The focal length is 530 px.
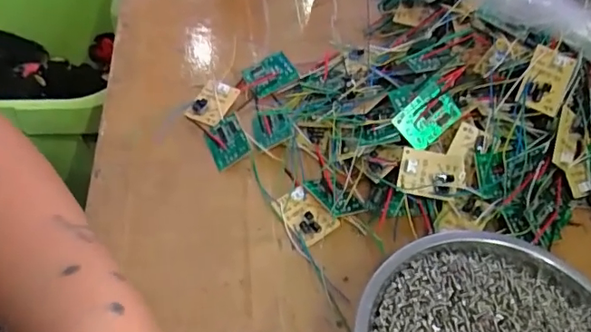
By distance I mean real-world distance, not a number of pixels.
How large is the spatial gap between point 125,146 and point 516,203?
27.4 cm

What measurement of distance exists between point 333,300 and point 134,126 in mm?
199

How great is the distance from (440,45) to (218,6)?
0.22 m

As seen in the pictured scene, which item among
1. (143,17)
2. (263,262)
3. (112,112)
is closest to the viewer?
(263,262)

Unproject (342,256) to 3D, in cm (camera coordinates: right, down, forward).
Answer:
(3.0, 5.8, 33.9)

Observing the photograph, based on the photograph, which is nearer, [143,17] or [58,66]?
[143,17]

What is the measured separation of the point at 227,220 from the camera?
35.2cm

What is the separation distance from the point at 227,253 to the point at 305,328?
2.75 inches

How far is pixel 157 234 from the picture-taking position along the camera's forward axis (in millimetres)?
341

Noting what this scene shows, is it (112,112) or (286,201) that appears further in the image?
(112,112)

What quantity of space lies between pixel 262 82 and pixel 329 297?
0.620 ft

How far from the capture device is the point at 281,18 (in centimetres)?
50.6

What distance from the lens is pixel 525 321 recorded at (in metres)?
0.27

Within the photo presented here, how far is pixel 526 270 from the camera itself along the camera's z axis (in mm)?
303

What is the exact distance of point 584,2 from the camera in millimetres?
378

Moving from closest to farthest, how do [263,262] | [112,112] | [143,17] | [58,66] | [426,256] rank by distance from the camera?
[426,256], [263,262], [112,112], [143,17], [58,66]

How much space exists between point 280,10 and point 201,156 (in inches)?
7.87

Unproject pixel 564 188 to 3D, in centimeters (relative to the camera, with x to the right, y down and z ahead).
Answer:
(18.7, 1.5, 36.6)

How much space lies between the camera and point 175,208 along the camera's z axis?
35.6 centimetres

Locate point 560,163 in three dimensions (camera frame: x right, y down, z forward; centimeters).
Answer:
(17.5, -0.1, 34.8)

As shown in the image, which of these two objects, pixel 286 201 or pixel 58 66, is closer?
pixel 286 201

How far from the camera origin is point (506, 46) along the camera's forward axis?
37.3cm

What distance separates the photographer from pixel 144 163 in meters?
0.38
